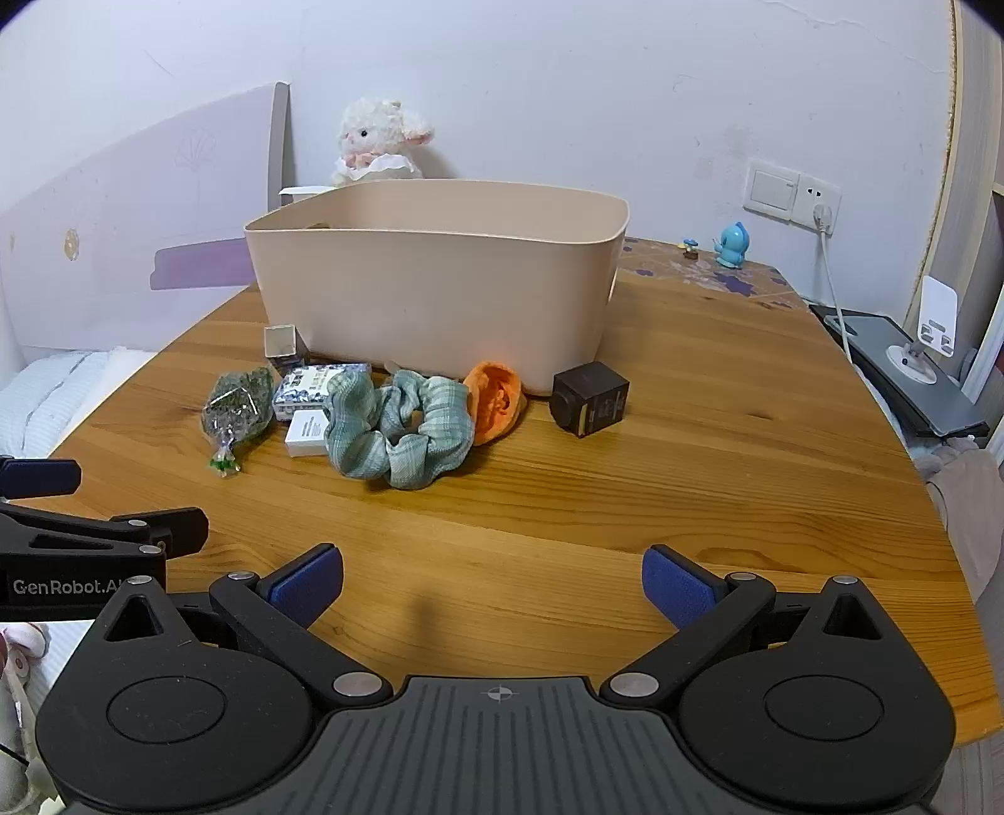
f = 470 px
| the dark cube at (590, 394) grip opening | 0.054 m |
